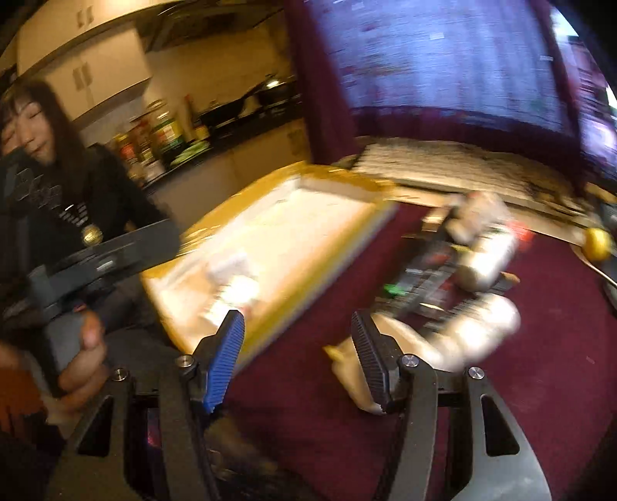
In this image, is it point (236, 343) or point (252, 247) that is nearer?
point (236, 343)

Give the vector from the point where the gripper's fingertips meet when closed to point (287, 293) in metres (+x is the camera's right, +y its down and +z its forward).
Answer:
(-0.009, -0.006, 0.048)

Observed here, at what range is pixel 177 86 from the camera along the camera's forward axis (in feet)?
3.181

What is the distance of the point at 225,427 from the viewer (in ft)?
0.446

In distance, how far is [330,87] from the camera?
12.63 inches

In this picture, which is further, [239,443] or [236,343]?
[239,443]

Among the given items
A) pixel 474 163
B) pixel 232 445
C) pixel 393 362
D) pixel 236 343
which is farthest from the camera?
pixel 474 163

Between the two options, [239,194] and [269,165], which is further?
[269,165]

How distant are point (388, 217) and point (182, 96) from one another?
1348mm

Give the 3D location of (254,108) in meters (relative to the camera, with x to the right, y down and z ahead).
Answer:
(-0.251, -0.842, 1.181)

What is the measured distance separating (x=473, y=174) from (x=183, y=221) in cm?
93.6

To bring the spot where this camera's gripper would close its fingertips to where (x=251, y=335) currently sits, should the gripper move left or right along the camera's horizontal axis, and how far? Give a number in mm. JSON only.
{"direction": "left", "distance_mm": 35}

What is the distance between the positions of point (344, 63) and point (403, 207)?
0.915 feet

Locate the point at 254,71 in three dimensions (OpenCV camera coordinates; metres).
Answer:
(-0.283, -1.193, 1.203)

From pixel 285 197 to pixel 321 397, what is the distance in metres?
0.303

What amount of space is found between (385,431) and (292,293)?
121mm

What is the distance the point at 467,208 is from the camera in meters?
0.197

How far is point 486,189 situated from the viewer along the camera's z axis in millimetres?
228

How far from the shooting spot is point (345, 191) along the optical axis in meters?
0.334

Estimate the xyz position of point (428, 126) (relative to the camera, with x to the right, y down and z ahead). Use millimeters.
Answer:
(211, -204, 301)

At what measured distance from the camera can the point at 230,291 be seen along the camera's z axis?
0.633 feet

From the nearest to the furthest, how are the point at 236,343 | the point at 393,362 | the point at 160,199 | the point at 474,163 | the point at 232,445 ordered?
1. the point at 393,362
2. the point at 236,343
3. the point at 232,445
4. the point at 474,163
5. the point at 160,199

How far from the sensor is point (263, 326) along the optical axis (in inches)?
6.66

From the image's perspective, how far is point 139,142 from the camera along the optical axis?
0.869 metres

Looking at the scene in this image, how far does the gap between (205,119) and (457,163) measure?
3.675ft

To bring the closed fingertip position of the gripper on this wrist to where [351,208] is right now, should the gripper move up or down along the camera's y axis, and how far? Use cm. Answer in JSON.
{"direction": "up", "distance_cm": 9.6}

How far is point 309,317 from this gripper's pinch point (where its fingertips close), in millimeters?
75
